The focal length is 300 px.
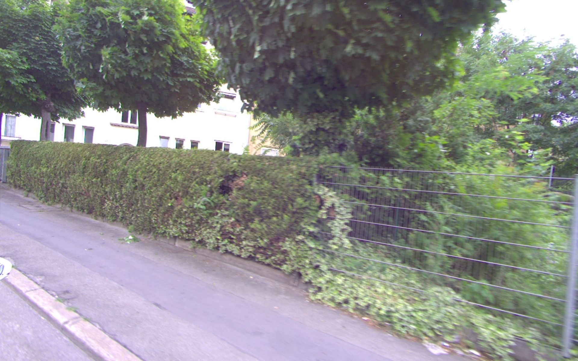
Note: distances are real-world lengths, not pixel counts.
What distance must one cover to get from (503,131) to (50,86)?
11.8m

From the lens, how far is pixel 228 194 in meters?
4.97

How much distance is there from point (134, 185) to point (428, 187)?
5.29 meters

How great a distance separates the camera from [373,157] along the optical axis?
4480 mm

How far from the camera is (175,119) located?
7.37 m

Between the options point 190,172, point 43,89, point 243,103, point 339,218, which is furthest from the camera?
point 43,89

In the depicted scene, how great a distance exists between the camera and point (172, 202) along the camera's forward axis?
16.3 feet

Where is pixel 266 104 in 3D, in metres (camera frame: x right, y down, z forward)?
(-0.31, -1.08, 3.96)

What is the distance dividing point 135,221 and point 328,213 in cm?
397

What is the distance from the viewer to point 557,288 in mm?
3337

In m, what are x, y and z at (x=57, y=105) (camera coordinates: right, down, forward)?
(-7.17, -2.45, 9.14)

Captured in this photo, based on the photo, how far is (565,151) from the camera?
9810mm

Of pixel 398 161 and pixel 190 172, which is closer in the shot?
pixel 398 161

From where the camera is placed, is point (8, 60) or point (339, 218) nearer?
point (339, 218)

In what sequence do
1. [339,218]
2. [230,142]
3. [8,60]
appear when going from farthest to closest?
[230,142] → [8,60] → [339,218]

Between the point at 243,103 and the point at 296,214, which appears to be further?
the point at 243,103

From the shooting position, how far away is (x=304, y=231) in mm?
3703

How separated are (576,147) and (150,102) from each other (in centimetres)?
1255

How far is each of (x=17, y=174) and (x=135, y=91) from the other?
6.04 meters

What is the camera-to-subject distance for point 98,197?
624 centimetres

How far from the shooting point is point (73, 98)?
31.1ft

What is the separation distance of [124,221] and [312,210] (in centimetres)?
421

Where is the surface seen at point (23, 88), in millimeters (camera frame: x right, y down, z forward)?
(-7090, -2563, 7887)
